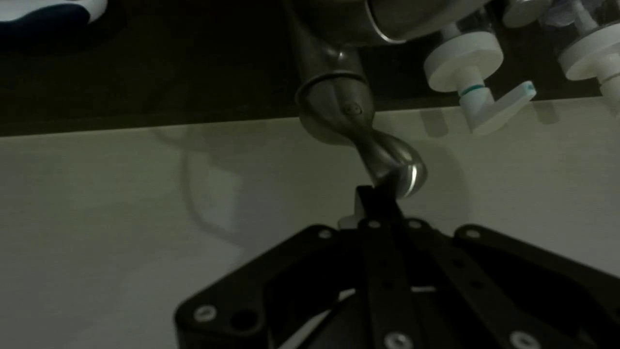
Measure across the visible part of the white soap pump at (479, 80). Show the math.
True span: about 7.7 cm
Endpoints: (444, 41), (512, 115)
Span in pixels = sqrt((512 - 444)^2 + (115 - 41)^2) = 100 px
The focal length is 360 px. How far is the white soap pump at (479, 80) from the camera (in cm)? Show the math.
Depth = focal length * true span / span in pixels = 360 * 7.7 / 100 = 27.7 cm
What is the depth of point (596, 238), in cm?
35.9
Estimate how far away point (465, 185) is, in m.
0.352
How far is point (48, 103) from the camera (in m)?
0.289
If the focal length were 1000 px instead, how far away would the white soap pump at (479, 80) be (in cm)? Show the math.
Depth = focal length * true span / span in pixels = 1000 * 7.7 / 100 = 77.0 cm
